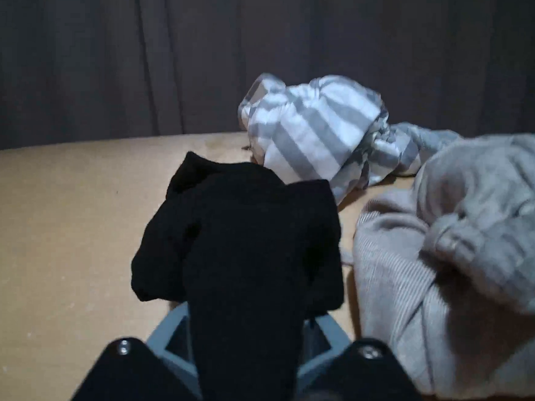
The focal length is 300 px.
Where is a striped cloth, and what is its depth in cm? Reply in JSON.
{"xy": [326, 129], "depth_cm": 22.8}
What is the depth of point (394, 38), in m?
0.890
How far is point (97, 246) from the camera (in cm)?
22.2
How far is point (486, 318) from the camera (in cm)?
9.8
